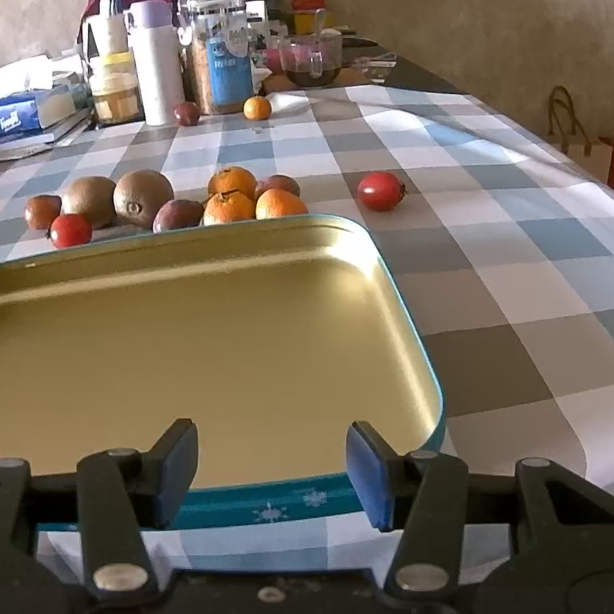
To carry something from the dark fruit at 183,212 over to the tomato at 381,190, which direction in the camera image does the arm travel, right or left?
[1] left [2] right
2
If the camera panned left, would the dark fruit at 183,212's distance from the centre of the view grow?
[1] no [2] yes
1
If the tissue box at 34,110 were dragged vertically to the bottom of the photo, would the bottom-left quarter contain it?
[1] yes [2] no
1
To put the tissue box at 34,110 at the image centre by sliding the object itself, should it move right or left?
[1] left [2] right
2
